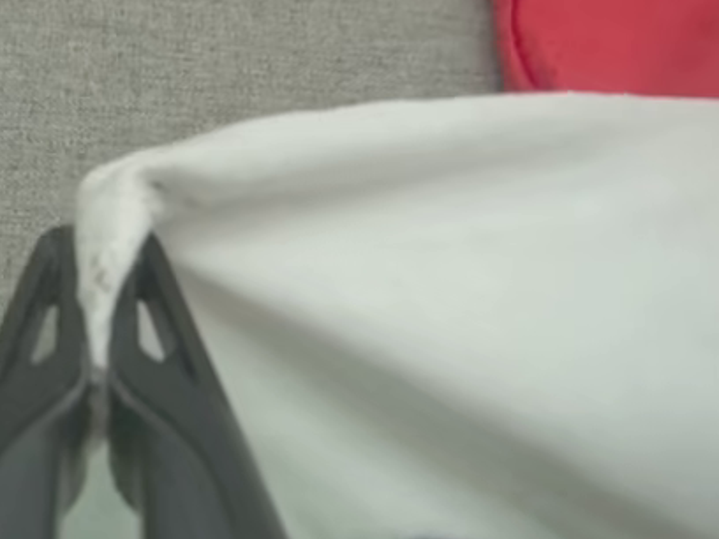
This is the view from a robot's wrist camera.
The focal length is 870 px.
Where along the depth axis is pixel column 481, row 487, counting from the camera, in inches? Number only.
5.2
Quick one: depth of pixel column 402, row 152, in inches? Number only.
4.8
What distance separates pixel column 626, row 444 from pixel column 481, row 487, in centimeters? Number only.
2.0
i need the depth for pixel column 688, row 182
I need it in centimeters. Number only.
13.6
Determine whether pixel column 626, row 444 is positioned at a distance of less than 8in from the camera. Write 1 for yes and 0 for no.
1
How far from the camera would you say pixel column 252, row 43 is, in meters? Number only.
0.180
